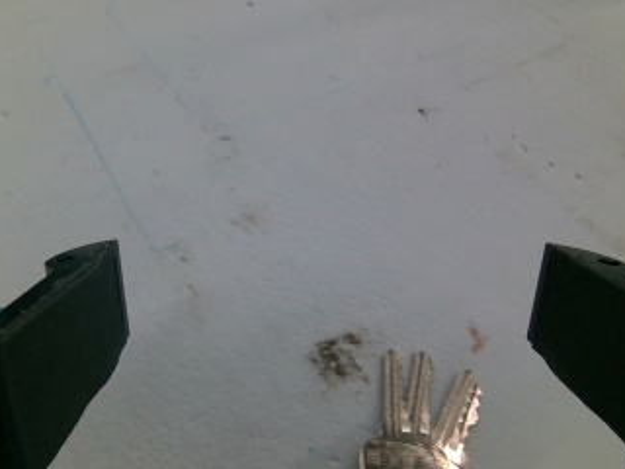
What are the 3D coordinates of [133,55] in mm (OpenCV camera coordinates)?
(-111, -111, 256)

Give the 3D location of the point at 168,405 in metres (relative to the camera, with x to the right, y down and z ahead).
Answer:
(-0.050, 0.059, 0.144)

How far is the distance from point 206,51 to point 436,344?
0.220 meters

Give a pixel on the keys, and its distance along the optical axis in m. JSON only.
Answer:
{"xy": [422, 415], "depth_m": 0.151}

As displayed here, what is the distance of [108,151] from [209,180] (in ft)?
0.184

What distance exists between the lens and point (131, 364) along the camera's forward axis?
0.150m

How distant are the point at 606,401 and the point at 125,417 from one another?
0.135 meters

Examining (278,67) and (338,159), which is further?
(278,67)

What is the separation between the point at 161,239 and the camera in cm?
18.2

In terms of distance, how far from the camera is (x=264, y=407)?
147mm

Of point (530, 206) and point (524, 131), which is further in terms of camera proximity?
point (524, 131)

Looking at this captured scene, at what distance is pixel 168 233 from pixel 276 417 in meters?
0.090

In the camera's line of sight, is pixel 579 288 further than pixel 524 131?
No

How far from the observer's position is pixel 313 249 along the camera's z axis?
188 mm

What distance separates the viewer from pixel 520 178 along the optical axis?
22.6 centimetres

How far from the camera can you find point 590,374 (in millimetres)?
81

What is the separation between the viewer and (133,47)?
26.1 cm

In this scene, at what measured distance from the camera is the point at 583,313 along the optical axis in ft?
0.274
